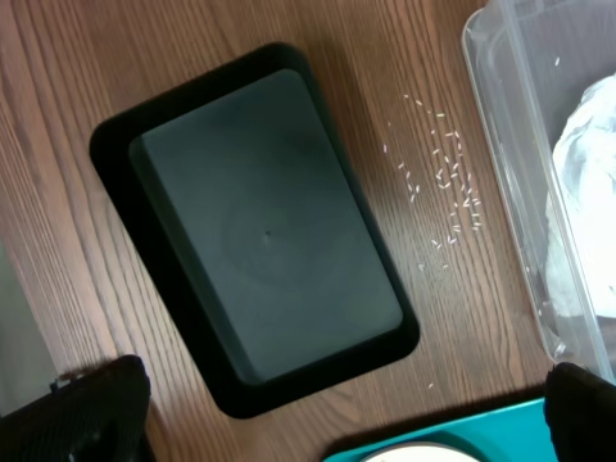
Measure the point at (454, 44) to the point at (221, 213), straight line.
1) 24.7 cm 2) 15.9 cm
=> 1
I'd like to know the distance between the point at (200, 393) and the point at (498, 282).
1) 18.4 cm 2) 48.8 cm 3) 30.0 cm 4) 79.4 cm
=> 3
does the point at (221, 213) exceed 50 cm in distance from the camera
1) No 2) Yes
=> 1
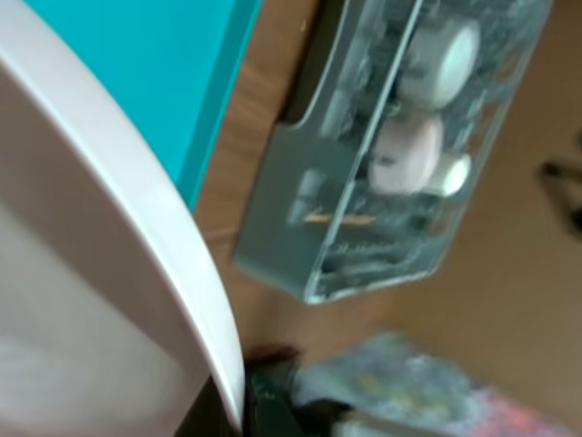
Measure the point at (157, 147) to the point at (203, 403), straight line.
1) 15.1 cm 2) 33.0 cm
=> 2
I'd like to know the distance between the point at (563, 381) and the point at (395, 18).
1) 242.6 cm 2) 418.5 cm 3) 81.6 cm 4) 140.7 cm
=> 3
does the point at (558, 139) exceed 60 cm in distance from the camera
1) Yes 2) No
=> 1
